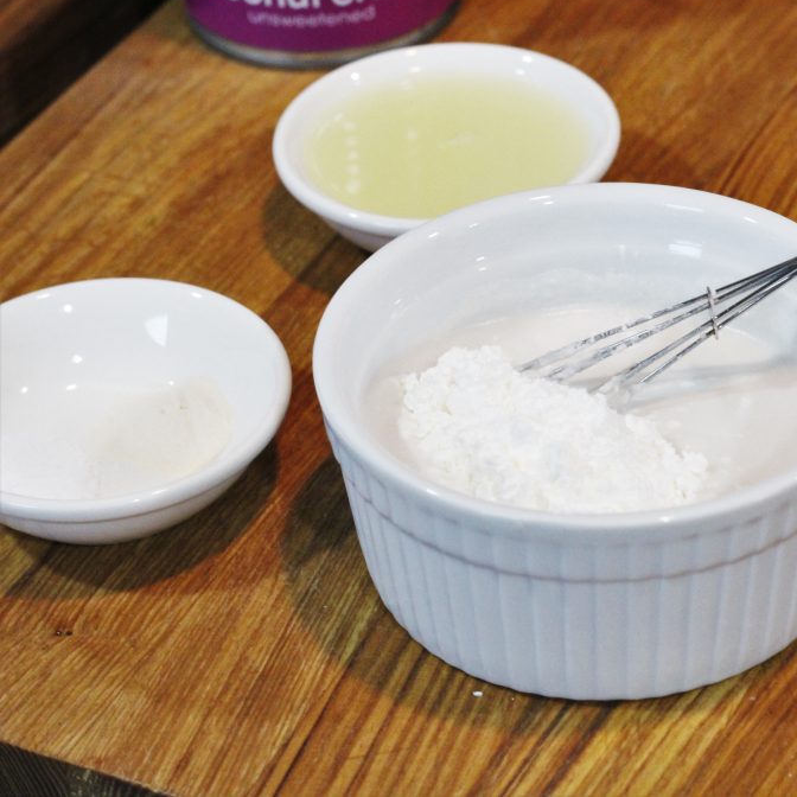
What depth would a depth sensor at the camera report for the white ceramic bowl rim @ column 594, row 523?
Around 38.7 centimetres.
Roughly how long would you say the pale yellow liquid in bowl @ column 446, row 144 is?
Around 6.5 centimetres.
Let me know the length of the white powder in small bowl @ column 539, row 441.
Around 5.5 centimetres.
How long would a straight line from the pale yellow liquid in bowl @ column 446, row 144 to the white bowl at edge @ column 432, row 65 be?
Around 3.1 centimetres.
